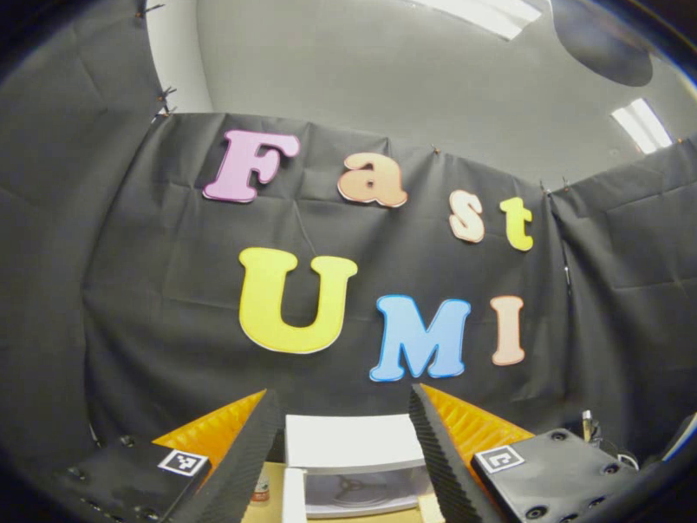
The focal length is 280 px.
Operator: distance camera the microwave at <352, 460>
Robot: Approx. 39.7 cm.
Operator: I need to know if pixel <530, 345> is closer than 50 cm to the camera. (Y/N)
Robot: N.
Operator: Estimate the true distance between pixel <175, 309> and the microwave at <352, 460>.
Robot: Approx. 62.2 cm.
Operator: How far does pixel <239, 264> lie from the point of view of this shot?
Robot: Approx. 76.0 cm.
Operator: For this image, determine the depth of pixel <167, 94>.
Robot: Approx. 81.3 cm.
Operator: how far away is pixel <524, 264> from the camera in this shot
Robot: Approx. 105.4 cm.
